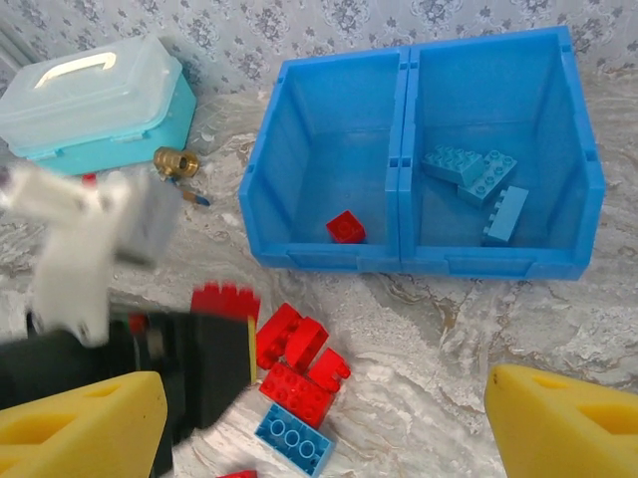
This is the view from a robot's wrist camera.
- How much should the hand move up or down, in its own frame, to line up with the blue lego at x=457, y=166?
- For the arm to point straight at the blue lego at x=457, y=166, its up/down shift in the gripper's frame is 33 millimeters down.
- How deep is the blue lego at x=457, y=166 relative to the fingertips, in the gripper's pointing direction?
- Roughly 331 millimeters.
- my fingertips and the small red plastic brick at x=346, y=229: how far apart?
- Looks like 340 millimeters.
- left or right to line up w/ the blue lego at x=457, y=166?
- It's right for the blue lego at x=457, y=166.
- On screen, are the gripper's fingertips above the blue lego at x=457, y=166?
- No.
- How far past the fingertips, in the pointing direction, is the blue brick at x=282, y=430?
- About 164 millimeters.
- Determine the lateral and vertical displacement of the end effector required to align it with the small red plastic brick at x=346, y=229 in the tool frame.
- It's 29 millimeters to the right and 101 millimeters down.
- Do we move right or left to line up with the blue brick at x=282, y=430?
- Left.
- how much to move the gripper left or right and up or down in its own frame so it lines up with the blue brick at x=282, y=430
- Aligning the claw with the blue brick at x=282, y=430 in the gripper frame takes 33 millimeters to the left and 222 millimeters down.
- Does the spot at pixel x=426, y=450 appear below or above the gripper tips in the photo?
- In the photo, the spot at pixel x=426, y=450 is below the gripper tips.
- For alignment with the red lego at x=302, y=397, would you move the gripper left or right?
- Left!
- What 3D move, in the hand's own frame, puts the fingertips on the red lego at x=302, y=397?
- The fingertips will meet the red lego at x=302, y=397 after a gripper-frame move of 17 millimeters to the left, 208 millimeters down and 188 millimeters forward.
